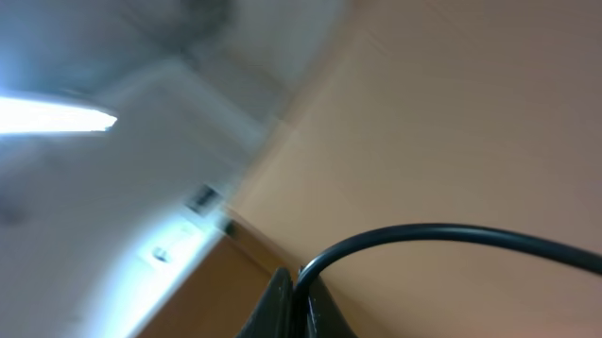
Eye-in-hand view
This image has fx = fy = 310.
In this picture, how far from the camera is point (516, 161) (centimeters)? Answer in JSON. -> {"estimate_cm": 50.0}
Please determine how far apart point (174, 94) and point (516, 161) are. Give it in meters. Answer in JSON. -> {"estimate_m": 2.919}
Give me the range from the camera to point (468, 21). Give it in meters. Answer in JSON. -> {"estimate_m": 0.425}
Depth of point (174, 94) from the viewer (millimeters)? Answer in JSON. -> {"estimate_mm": 2876}
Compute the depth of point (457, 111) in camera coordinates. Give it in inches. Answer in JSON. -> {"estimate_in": 19.8}
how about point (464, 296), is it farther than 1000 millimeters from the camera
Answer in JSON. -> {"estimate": false}
